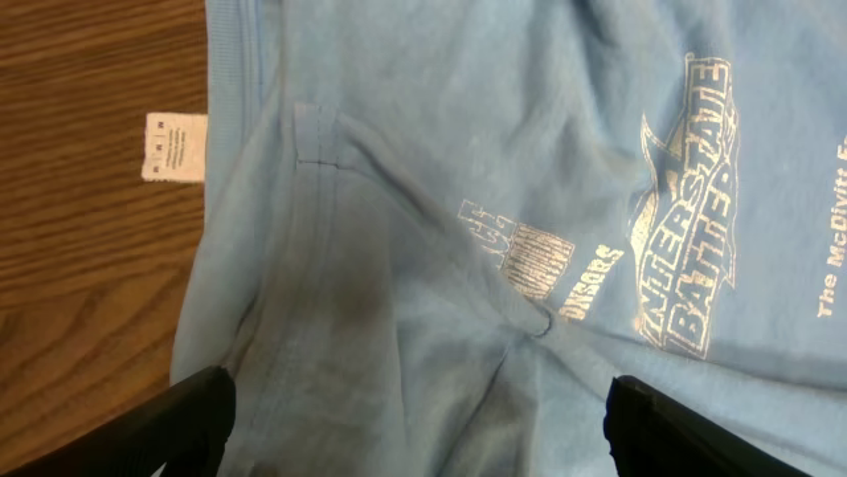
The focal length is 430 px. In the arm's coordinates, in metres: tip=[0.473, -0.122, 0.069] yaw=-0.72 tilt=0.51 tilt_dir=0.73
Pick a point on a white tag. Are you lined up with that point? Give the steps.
White tag: pixel (175, 133)
Spot straight below the gripper: (410, 337)
Offset right in the picture ≈ -0.091 m
Offset up in the picture ≈ 0.077 m
Picture right, in the arm's axes = (cos(yaw), sin(yaw)) = (cos(-0.72), sin(-0.72)) = (0.752, -0.659)
Picture up, in the arm's axes = (-sin(yaw), cos(yaw)) = (0.659, 0.752)
Move = offset right × picture right + offset up × picture up = -0.091 × (0.752, -0.659) + 0.077 × (0.659, 0.752) = (-0.018, 0.118) m
Target = tip + move = (0.473, -0.122) + (-0.018, 0.118) = (0.455, -0.004) m
Length of the move = √((-0.018)² + 0.118²) = 0.119 m
Lined up (within 0.02 m)? 0.119 ≥ 0.02, so no
